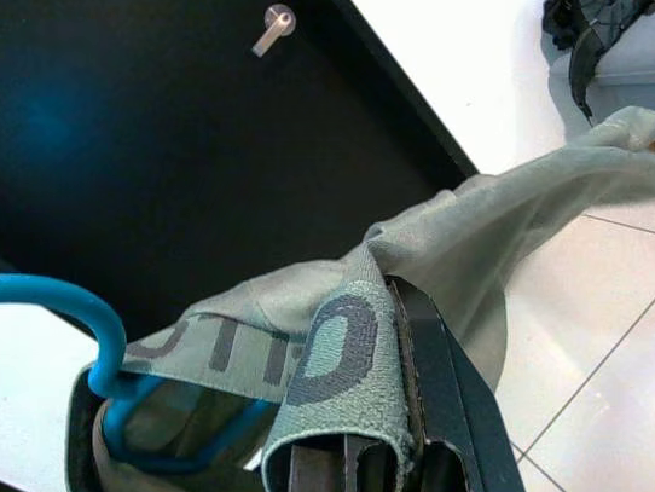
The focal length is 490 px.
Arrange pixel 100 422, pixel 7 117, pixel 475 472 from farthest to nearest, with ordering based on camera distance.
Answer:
pixel 7 117 → pixel 100 422 → pixel 475 472

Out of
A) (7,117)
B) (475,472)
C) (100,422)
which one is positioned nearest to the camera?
(475,472)

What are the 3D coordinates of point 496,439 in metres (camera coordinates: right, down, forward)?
(0.024, 0.028, 0.070)

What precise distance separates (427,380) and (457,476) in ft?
0.046

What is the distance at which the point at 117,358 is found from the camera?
11.0cm

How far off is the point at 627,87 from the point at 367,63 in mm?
529

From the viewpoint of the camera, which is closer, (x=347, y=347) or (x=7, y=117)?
(x=347, y=347)

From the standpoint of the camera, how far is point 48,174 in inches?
36.01

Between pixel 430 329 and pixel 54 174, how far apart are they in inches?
39.34

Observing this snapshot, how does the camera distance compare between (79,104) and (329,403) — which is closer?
(329,403)

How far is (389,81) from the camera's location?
3.294ft

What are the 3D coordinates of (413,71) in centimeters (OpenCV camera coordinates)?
(18.3, -36.9, 101.2)

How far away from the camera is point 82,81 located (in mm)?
896

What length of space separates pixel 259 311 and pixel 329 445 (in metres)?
0.051

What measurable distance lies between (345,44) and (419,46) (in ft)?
0.516

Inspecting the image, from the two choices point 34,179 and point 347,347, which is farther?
point 34,179

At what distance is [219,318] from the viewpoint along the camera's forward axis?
0.118 metres

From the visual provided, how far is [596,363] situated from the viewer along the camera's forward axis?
3.069ft

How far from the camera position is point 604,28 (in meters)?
0.942

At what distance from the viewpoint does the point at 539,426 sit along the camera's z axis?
92.9 cm

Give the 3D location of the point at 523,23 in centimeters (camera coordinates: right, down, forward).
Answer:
(44.3, -50.1, 106.4)

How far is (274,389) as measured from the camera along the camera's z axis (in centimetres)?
10.9

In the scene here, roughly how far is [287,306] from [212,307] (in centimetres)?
2.2
